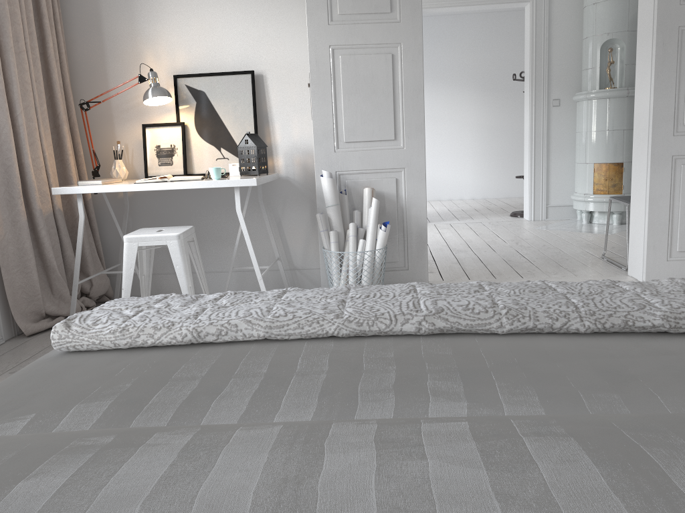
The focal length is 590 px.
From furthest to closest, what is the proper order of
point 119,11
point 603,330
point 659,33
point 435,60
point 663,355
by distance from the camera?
1. point 435,60
2. point 119,11
3. point 659,33
4. point 603,330
5. point 663,355

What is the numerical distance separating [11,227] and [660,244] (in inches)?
144

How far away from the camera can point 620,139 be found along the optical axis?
5.82 m

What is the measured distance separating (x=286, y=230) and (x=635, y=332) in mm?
2820

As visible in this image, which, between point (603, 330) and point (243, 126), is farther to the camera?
point (243, 126)

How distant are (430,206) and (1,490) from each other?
8219 millimetres

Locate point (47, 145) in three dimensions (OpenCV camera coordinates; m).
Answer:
(-1.67, -0.62, 3.36)

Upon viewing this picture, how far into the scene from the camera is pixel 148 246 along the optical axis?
3280mm

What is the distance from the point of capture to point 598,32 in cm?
581

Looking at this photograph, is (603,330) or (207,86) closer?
(603,330)

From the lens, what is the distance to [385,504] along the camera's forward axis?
0.50 metres

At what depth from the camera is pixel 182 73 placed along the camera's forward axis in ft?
11.9

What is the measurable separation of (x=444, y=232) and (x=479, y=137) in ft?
11.9

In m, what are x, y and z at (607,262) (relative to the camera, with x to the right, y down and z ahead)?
(1.92, 0.06, 4.30)

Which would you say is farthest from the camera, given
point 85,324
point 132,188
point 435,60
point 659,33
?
point 435,60

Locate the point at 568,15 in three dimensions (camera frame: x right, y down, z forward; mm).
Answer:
(2368, -2507, 6221)

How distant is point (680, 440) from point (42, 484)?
2.10 feet

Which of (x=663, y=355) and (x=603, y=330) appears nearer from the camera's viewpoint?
(x=663, y=355)

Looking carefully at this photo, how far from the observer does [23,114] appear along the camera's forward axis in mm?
3074

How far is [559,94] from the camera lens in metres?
6.37

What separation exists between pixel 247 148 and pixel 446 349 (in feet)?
8.38

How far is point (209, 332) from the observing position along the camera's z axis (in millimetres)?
1122

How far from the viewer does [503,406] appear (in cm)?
82
